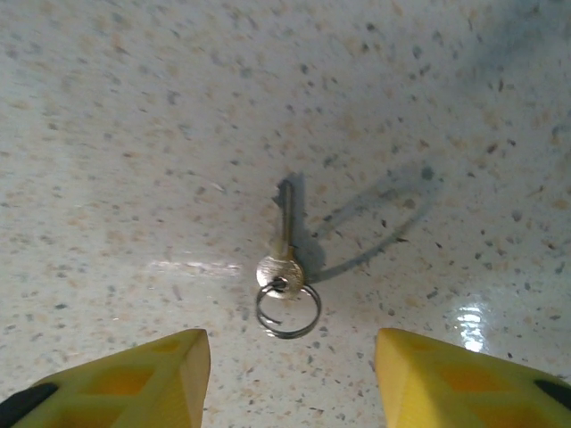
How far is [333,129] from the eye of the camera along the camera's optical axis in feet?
0.342

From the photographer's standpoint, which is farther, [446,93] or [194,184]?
[194,184]

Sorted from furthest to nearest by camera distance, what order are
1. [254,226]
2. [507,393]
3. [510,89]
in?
[254,226] > [510,89] > [507,393]

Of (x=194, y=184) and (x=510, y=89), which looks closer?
(x=510, y=89)

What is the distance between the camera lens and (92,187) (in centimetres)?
12.6

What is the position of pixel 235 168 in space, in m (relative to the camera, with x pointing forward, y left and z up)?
(0.113, 0.016, 0.016)

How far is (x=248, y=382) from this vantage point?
13.1cm

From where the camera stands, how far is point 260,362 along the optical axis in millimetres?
128

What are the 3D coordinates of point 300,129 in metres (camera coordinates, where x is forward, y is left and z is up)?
(0.106, -0.004, 0.027)

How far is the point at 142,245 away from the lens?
12.7 centimetres

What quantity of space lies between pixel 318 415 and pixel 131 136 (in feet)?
0.394

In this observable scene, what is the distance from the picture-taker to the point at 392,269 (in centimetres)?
11.1

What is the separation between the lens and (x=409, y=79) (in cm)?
9.7

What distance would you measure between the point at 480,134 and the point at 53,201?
0.483 feet

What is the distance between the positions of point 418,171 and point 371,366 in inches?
2.66

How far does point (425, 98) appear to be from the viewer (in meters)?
0.097

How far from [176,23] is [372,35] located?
5.9cm

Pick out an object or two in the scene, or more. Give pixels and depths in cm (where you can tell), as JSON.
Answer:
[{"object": "speckled desk", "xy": [106, 133], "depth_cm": 11.9}, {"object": "wire ring", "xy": [286, 311]}]
